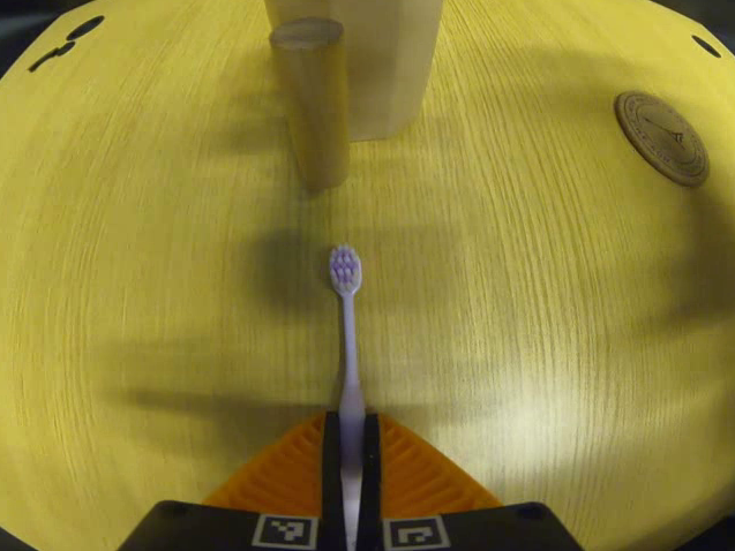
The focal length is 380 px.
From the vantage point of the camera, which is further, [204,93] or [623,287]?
[204,93]

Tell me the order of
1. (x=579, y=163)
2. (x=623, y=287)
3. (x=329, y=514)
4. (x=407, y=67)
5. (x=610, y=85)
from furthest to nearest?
1. (x=610, y=85)
2. (x=579, y=163)
3. (x=623, y=287)
4. (x=407, y=67)
5. (x=329, y=514)

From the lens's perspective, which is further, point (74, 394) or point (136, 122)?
point (136, 122)

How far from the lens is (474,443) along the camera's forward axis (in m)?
0.14

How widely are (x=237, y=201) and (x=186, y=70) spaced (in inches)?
5.45

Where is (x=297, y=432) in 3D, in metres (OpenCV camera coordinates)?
(-0.025, 0.064, 0.120)

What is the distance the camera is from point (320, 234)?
0.538ft

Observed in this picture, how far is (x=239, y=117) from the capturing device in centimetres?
18.4

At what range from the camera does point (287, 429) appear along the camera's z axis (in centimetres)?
13.9

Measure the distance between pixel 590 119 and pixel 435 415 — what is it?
0.22m

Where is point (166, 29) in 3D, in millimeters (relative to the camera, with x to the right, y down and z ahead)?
(-174, -242, 216)

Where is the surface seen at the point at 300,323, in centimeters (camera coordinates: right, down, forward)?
(-2.8, 2.3, 15.2)

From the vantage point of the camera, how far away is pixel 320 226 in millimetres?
165

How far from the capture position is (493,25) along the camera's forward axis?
0.22 m

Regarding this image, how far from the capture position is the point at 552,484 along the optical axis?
0.13 m

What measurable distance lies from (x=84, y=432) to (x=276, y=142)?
204mm

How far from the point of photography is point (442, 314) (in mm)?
155

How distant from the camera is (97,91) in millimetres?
195

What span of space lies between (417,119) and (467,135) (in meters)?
0.03

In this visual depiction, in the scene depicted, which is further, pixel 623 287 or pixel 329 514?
pixel 623 287

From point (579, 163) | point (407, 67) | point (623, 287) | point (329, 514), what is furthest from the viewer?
point (579, 163)

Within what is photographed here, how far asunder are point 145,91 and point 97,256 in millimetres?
139

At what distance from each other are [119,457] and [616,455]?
24.6cm
